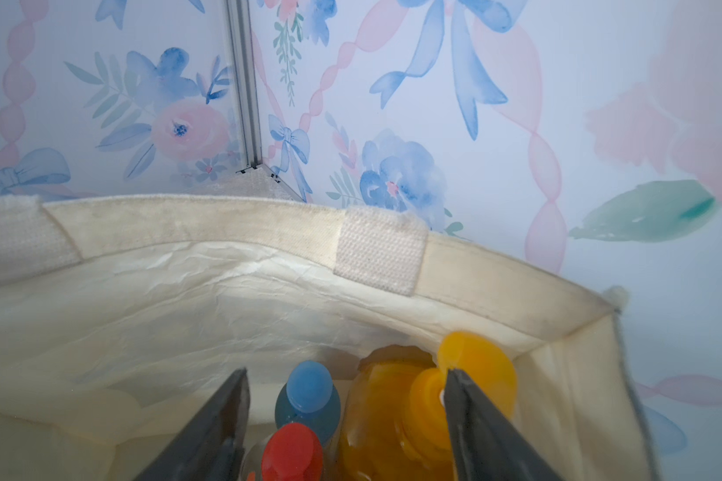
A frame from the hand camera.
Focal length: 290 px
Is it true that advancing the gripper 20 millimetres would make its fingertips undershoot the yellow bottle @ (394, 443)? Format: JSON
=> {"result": true}
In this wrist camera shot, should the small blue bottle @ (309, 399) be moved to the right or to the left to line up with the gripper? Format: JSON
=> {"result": "right"}
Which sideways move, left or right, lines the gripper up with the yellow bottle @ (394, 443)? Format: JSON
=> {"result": "right"}
